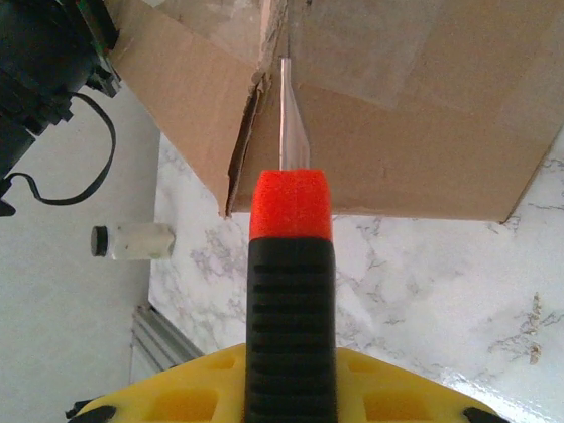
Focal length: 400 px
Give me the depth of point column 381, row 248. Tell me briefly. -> Somewhere near 27.5cm.
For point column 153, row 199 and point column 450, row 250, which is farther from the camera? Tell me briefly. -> Point column 153, row 199 is deeper.
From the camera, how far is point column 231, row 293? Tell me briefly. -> About 44.4cm from the camera.
